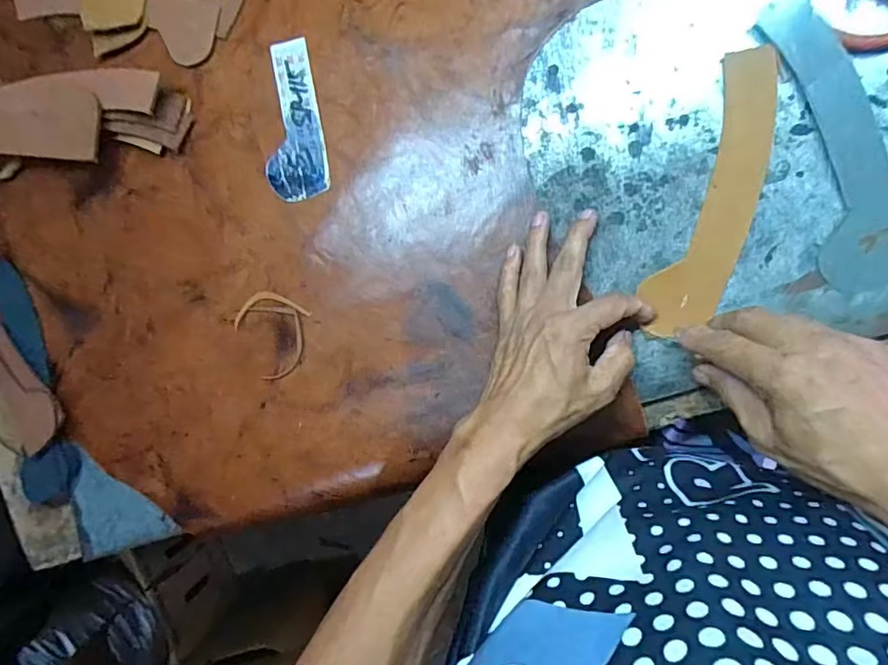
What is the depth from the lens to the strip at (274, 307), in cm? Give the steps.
Edge pixels: (271, 291), (271, 381)
Actual size parallel to the image plane ≈ 7.5 cm
Size in pixels = 381 - 291 = 90 px
Focal length ≈ 550 px
Distance from the camera = focal length * actual size / size in pixels = 550 * 7.5 / 90 = 45.8 cm
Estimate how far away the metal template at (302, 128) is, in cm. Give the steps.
Edge pixels: (280, 42), (301, 201)
Actual size parallel to the image plane ≈ 13.0 cm
Size in pixels = sqrt((301 - 280)^2 + (201 - 42)^2) = 160 px
Distance from the camera = focal length * actual size / size in pixels = 550 * 13.0 / 160 = 44.7 cm
